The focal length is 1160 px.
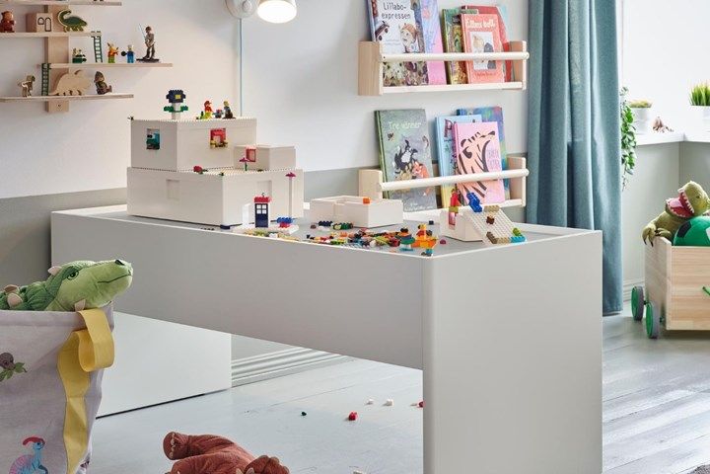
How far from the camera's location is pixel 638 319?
14.6 feet

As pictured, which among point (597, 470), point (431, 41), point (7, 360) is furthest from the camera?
point (431, 41)

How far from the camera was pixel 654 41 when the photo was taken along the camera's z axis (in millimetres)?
5184

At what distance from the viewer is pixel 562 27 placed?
4.28m

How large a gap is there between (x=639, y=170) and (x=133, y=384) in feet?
8.36

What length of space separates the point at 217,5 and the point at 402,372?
1.28 meters

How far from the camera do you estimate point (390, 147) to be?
3840mm

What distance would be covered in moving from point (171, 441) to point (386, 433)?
724 millimetres

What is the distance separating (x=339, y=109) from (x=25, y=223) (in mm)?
1121

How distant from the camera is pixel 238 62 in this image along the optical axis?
3.45 metres

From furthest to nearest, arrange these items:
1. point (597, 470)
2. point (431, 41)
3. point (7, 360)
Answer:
point (431, 41) > point (597, 470) > point (7, 360)

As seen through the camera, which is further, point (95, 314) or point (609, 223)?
point (609, 223)

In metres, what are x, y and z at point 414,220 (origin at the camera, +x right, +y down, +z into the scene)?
(0.16, -0.04, 3.02)

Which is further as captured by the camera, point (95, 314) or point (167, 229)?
point (167, 229)

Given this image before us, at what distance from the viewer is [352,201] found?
9.70ft

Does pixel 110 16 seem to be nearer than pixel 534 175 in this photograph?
Yes

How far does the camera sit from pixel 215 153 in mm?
3070

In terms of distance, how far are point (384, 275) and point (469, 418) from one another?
0.35m

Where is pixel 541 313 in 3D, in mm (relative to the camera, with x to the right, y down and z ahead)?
(414, 169, 2564)

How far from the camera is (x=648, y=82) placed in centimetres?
522

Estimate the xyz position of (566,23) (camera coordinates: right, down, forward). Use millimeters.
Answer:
(782, -789, 4281)

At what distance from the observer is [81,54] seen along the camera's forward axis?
119 inches

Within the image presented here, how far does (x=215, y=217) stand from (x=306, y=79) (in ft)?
2.89
